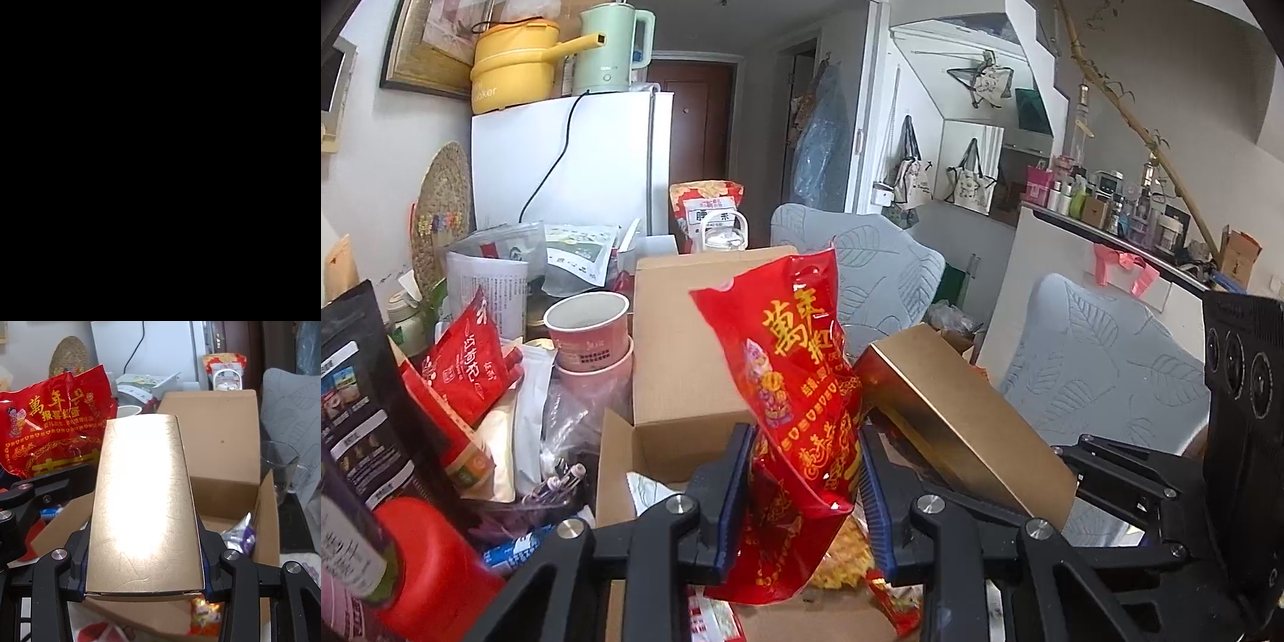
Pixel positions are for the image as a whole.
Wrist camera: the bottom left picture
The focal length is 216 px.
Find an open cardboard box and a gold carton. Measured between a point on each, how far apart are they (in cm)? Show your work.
Open cardboard box: pixel (224, 434), depth: about 38.1 cm
Gold carton: pixel (146, 504), depth: about 8.9 cm
Offset in the image plane: about 15.7 cm
Depth offset = 38.1 - 8.9 = 29.2 cm
Distance = sqrt(offset in the image plane^2 + depth offset^2) = sqrt(15.7^2 + 29.2^2) = 33.2 cm
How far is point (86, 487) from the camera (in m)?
0.122
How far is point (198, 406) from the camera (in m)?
0.456
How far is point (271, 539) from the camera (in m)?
0.185
